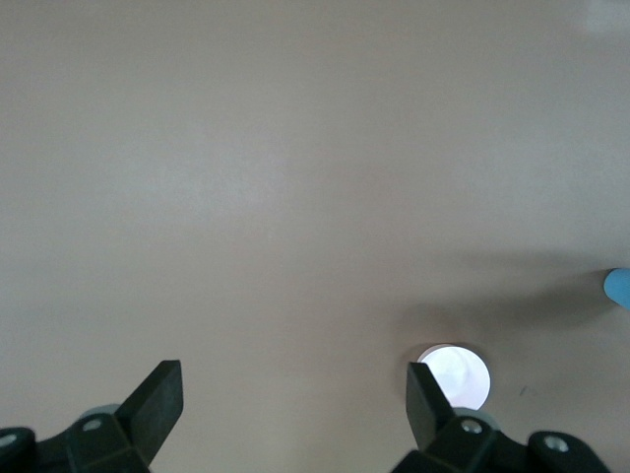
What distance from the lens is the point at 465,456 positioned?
95 mm

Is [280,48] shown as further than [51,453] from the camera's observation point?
Yes

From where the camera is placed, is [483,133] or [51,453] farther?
[483,133]

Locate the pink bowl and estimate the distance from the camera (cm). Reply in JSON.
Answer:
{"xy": [458, 374], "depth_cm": 63.4}

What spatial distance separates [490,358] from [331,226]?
13.67 inches

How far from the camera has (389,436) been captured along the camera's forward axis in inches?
25.82

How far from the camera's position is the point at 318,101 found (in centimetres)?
61.4

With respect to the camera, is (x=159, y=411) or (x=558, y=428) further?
(x=558, y=428)

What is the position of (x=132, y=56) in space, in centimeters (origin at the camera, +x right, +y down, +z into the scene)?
(-30.5, -30.2, 62.2)

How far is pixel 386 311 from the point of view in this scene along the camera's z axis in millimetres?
638

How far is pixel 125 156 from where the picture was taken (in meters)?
0.637

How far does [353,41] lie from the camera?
0.603 metres

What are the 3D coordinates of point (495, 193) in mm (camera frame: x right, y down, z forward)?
(286, -76, 613)

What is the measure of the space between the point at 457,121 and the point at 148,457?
61.4cm

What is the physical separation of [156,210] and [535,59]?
659 mm

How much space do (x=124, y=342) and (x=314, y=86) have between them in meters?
0.544

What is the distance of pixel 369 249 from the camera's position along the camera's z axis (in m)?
0.630

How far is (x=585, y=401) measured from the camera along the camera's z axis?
63.4 centimetres
